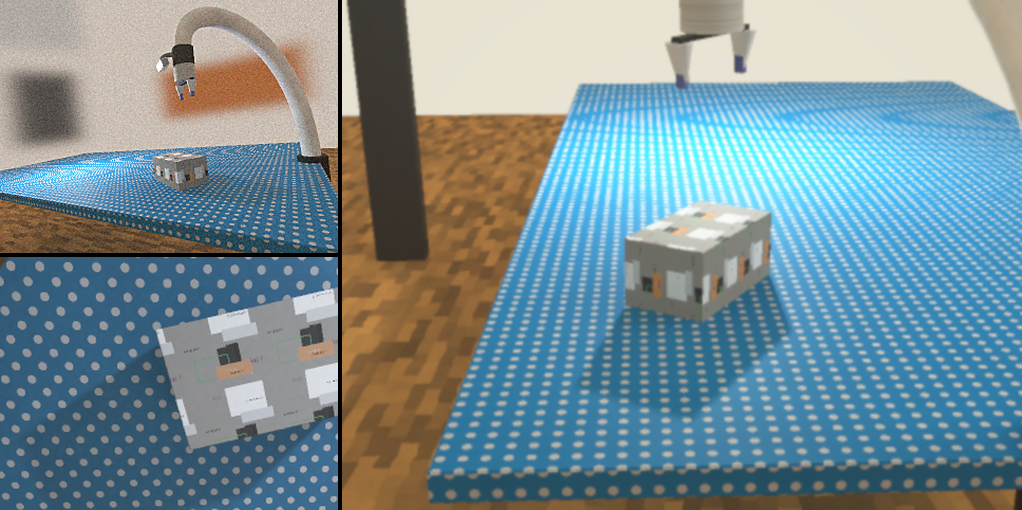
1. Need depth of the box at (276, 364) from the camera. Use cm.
Approximately 25.4 cm
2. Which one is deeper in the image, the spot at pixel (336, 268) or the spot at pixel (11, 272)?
The spot at pixel (11, 272)
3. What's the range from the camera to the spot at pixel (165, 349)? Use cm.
Approximately 27.0 cm
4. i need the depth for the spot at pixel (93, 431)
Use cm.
Approximately 37.6 cm
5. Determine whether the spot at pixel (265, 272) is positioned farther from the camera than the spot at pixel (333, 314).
Yep
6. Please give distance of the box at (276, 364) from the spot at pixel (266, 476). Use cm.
Approximately 15.6 cm
